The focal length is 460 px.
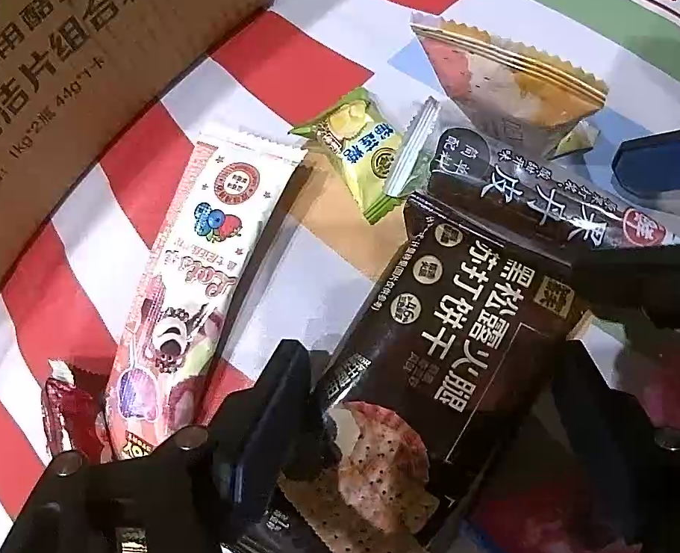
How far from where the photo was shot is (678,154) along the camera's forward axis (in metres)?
0.098

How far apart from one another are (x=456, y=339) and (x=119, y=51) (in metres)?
0.154

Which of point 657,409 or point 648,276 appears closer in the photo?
point 648,276

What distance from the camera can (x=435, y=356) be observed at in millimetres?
110

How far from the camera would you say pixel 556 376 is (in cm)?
10.6

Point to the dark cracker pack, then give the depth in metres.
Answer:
(435, 374), 0.109 metres

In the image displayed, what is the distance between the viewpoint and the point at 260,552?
10.8 cm

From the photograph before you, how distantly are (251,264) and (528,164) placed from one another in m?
0.090

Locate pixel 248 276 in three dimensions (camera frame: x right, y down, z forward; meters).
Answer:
(-0.029, 0.000, 0.144)

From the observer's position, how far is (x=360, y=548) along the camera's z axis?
10.0 cm

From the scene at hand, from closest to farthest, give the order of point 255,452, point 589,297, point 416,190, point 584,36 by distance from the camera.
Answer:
point 255,452
point 589,297
point 416,190
point 584,36

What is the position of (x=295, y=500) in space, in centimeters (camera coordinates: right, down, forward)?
(-1.3, 5.6, 10.7)

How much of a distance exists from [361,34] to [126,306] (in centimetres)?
13.6

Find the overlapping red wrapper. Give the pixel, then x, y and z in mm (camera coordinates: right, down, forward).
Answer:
(554, 552), at (53, 77, 98)

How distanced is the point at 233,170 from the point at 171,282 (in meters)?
0.039

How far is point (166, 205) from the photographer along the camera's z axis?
159 mm

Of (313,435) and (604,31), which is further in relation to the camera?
(604,31)

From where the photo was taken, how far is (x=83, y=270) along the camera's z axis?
0.159m

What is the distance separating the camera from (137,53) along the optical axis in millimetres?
151
